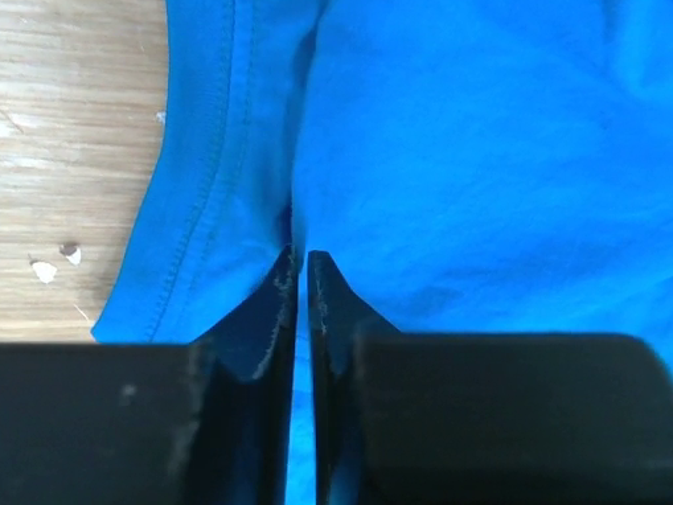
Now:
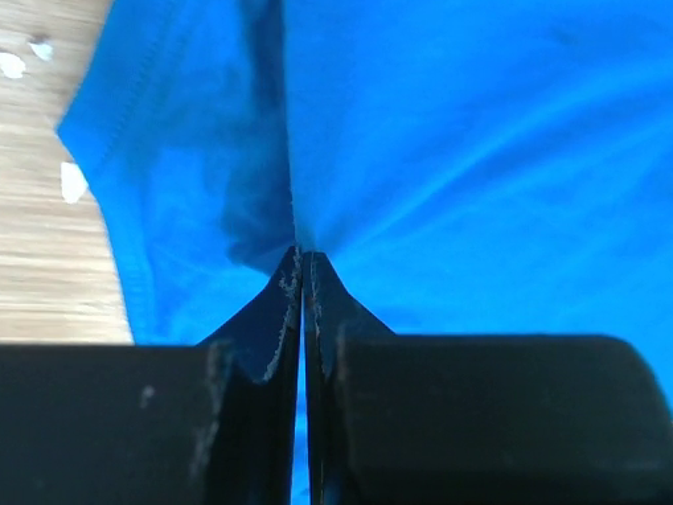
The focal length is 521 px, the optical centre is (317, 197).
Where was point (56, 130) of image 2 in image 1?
[92, 320]
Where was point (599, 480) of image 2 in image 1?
on the gripper
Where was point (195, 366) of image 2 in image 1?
on the gripper
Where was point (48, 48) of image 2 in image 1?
[79, 253]
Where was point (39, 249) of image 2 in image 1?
hidden
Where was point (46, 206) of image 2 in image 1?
hidden
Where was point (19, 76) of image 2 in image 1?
[51, 279]
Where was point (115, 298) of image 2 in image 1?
hidden
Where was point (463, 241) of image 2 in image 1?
hidden
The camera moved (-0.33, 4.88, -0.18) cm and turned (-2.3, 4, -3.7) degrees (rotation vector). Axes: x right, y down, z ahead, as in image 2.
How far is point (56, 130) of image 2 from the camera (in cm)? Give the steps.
In image 1: (92, 320)
Lens distortion: small
Without the rotation = (92, 320) rotated by (2.3, -4, 3.7) degrees = (42, 286)
Parallax in y = 286 - 130 = 156 px
Pixels from centre = 286 - 197 = 89 px
Depth = (focal length * move down - pixels from centre * move ahead) / parallax = (521 * 4.88 - 89 * (-0.18)) / 156 = (2542.48 - (-16.02)) / 156 = 2558.5 / 156 = 16.4 cm
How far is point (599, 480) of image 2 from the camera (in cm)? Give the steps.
In image 1: it moves with the camera, so can't triangulate
Depth: about 2.9 cm
